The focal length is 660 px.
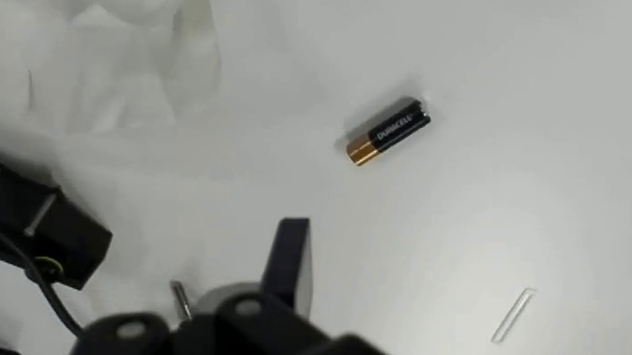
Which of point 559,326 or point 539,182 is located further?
point 559,326

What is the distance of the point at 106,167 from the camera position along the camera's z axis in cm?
39.9

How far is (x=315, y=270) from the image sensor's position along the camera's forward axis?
0.44 metres

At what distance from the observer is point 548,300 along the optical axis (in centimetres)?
45.1

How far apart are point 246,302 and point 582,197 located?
331 millimetres

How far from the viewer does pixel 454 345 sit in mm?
482

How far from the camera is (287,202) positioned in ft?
1.34

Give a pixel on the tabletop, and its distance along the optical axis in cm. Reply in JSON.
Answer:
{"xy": [552, 52], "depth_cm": 33.9}

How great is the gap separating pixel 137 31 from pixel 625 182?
0.962 feet

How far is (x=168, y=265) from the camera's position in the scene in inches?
17.63

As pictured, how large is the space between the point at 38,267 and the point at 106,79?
0.406 feet

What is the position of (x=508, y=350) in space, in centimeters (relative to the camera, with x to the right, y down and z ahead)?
(14.3, 12.8, 48.1)

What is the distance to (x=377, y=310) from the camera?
46.4 cm

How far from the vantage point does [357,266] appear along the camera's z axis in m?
0.44

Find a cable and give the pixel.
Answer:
[9, 244]

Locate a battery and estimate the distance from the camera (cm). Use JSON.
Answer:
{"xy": [388, 131], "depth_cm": 35.8}

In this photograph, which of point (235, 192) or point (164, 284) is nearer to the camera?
point (235, 192)

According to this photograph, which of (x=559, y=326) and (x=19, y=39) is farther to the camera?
(x=559, y=326)

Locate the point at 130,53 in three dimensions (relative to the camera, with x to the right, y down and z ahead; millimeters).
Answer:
(-93, -63, 336)

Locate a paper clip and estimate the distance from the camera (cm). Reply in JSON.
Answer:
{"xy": [512, 316], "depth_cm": 46.2}

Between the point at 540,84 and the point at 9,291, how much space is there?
14.54 inches
